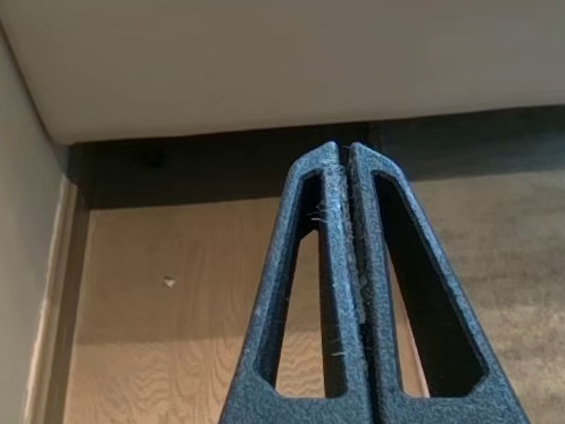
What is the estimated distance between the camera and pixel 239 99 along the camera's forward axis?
84.4 centimetres

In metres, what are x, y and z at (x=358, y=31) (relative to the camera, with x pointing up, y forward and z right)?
(0.189, 0.783, 0.080)

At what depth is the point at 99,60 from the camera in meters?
0.784

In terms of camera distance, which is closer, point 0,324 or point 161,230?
point 0,324

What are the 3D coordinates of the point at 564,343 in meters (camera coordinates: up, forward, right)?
(-0.150, 0.842, 0.319)

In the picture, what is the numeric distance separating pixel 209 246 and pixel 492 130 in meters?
0.435

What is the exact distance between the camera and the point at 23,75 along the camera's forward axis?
81.1 centimetres

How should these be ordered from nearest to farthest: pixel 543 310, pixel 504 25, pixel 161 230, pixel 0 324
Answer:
1. pixel 0 324
2. pixel 504 25
3. pixel 543 310
4. pixel 161 230

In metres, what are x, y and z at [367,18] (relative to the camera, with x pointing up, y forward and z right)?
(0.199, 0.771, 0.088)

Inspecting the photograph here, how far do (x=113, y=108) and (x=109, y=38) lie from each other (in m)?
0.099

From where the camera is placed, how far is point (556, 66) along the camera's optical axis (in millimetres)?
842

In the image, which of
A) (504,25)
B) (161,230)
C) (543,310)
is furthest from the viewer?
(161,230)

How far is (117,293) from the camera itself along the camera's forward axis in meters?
0.920

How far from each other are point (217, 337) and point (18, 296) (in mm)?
236

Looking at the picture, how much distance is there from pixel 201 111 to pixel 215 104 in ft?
0.065

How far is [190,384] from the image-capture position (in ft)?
2.758

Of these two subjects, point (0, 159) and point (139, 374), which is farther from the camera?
point (139, 374)

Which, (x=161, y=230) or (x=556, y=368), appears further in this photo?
(x=161, y=230)

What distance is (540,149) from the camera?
1.032 metres

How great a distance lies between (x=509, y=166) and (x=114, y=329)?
1.851 feet

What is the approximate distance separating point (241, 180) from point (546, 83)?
1.356 ft

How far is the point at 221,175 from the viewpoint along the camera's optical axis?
1.039 metres

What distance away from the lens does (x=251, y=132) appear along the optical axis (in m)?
1.089
